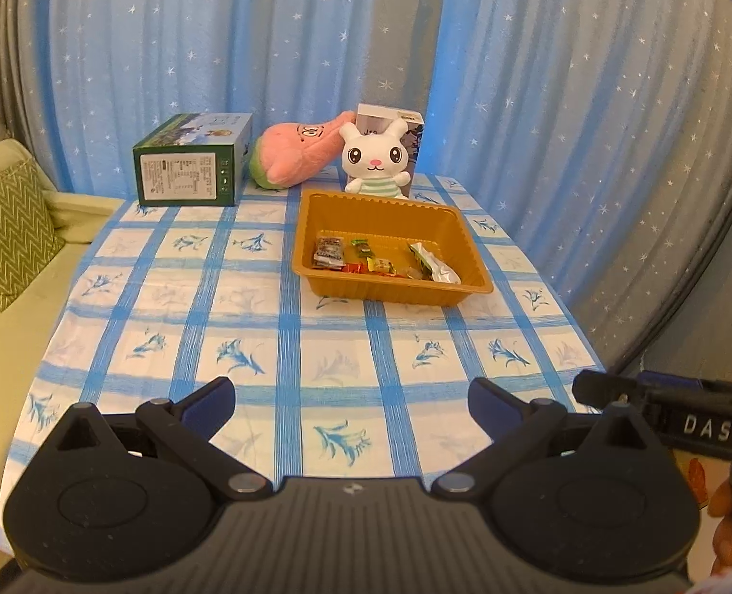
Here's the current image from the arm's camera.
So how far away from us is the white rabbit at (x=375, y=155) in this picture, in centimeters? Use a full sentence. Looking through the camera, the white rabbit at (x=375, y=155) is about 60.6 centimeters away.
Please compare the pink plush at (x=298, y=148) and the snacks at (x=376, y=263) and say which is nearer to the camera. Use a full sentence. Depth-wise, of the pink plush at (x=298, y=148) and the snacks at (x=376, y=263), the nearer is the snacks.
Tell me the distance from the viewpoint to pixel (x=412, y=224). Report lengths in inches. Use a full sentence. Relative to the camera, pixel (x=412, y=224) sits at a depth of 24.1 inches.
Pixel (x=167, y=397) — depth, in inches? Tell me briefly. The depth of pixel (x=167, y=397) is 13.2 inches.
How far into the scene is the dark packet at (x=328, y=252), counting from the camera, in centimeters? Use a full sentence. From the viewpoint of this photo, the dark packet at (x=328, y=252) is 51.3 centimeters away.
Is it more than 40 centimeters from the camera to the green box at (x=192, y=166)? yes
